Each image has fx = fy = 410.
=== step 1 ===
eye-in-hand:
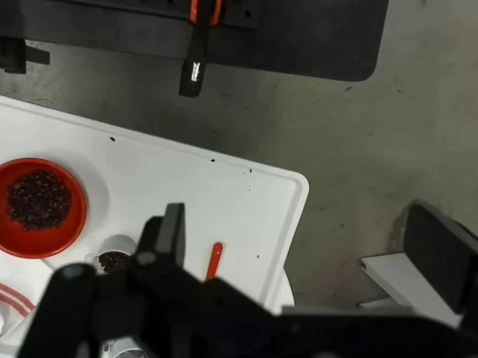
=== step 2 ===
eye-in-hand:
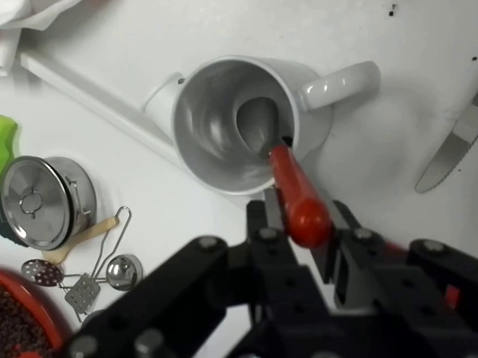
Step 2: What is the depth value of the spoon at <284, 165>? 0.20 m
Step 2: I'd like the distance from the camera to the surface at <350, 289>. 0.13 m
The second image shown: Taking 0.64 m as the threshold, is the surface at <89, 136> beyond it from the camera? no
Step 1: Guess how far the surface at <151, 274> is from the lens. 0.11 m
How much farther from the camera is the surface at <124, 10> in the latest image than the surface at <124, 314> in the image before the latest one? 0.25 m
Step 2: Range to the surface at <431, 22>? 0.27 m
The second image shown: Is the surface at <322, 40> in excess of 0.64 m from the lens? no
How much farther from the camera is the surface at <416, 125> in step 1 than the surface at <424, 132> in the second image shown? 1.34 m
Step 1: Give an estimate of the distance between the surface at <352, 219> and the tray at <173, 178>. 1.16 m
